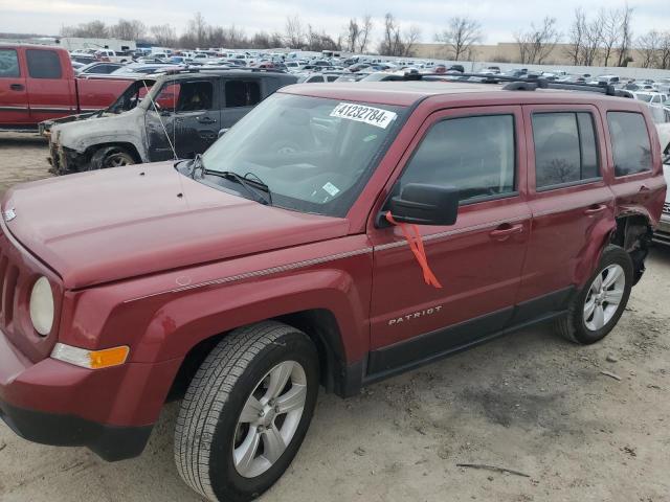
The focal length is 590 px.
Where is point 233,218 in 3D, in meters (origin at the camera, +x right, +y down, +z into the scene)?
(-0.45, -0.15, 2.65)

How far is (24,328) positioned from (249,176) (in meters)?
1.34

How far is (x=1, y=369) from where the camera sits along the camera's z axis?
7.51 ft

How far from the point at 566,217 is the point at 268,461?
7.76 ft

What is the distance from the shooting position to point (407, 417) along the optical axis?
349cm

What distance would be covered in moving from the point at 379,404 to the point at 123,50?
186ft

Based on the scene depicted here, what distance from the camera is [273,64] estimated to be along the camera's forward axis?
108 feet

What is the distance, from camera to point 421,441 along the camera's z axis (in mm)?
3270

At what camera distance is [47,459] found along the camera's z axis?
115 inches

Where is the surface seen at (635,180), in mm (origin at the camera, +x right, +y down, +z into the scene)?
(2253, -529, 4422)

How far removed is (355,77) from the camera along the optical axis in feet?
68.5

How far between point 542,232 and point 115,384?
2.61 m

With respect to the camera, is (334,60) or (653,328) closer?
(653,328)

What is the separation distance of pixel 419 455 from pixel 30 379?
1.95m

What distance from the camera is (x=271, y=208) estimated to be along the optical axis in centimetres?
282

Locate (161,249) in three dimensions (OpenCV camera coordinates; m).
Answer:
(-0.68, -0.01, 2.32)

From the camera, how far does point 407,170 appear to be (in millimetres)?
2971

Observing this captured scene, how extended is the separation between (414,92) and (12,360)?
2.33 m

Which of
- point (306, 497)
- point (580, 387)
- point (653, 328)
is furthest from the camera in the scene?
point (653, 328)

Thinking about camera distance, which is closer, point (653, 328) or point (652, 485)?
point (652, 485)

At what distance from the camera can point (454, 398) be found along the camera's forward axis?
147 inches

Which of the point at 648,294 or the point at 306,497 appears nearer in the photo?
the point at 306,497

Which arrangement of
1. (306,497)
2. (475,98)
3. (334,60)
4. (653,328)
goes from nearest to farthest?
(306,497) → (475,98) → (653,328) → (334,60)
